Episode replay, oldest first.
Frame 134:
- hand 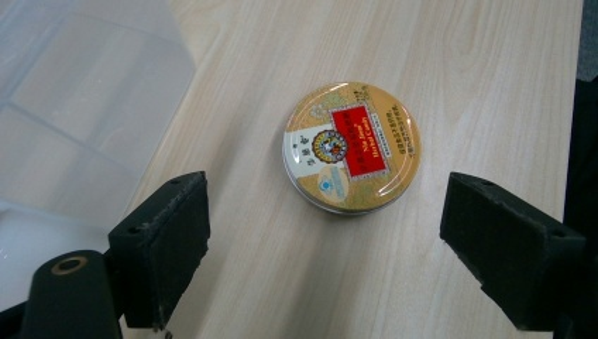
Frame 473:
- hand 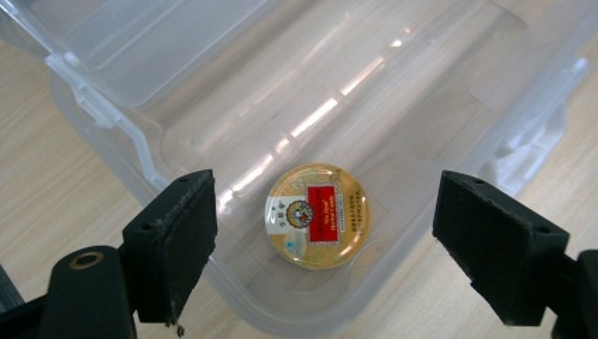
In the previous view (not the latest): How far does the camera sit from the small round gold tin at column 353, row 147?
15.4 cm
